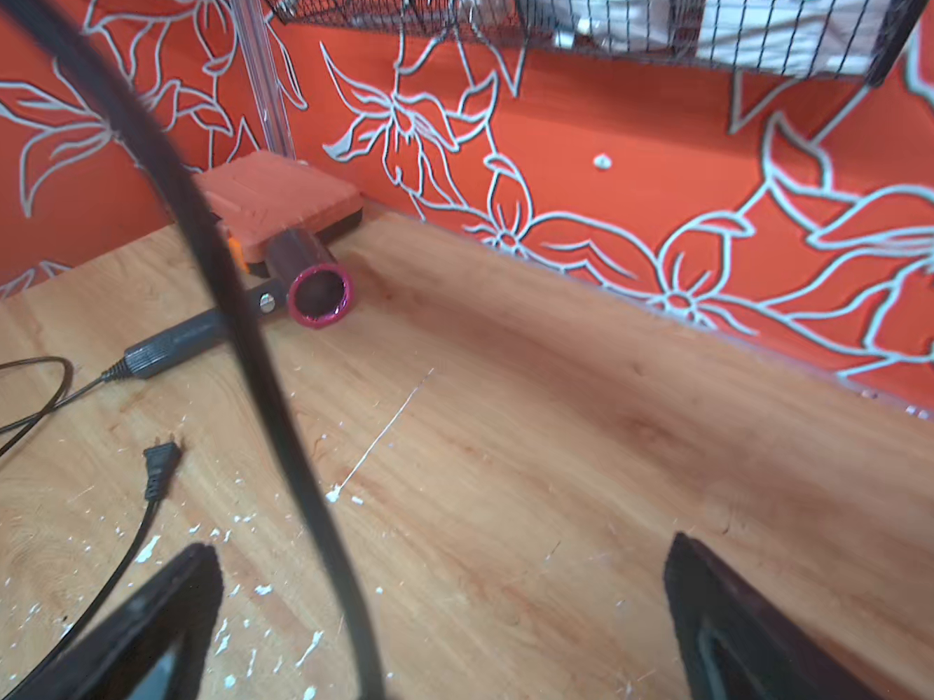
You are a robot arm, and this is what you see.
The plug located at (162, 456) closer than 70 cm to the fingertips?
yep
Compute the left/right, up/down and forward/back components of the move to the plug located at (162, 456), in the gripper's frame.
24.5 cm left, then 20.6 cm down, then 24.1 cm forward
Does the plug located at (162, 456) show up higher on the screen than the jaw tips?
yep
